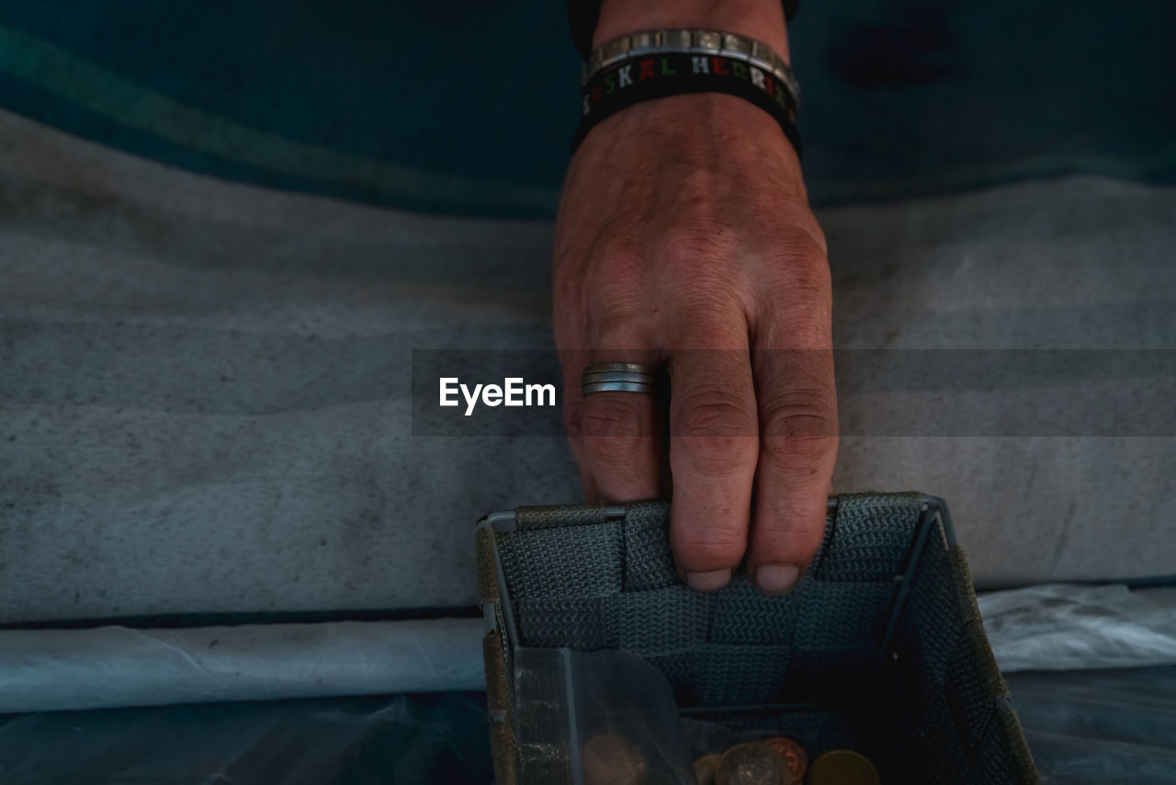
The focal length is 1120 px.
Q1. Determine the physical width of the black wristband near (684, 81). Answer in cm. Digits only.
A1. 1.3

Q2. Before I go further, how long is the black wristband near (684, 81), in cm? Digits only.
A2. 7.1

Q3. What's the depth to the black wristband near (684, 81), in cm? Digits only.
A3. 38.2

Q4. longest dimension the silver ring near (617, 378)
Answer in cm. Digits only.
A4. 2.1

